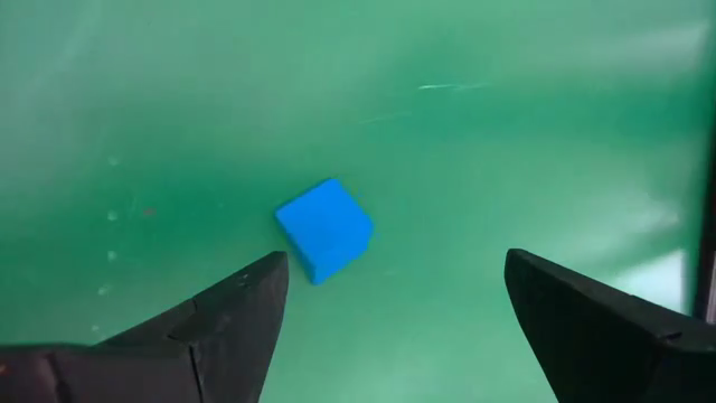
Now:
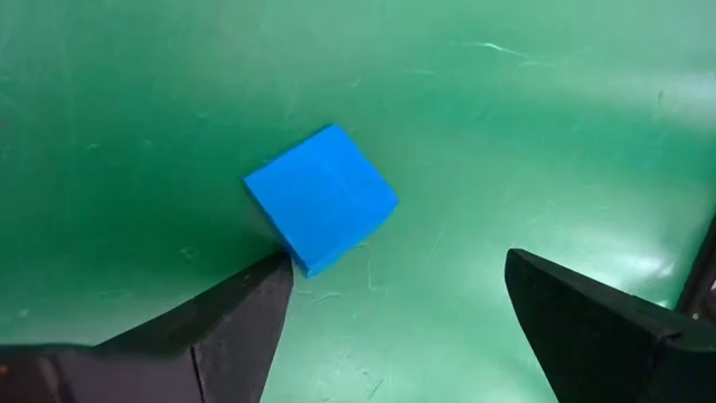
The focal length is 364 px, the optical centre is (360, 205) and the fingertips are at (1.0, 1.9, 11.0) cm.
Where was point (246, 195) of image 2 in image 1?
[276, 222]
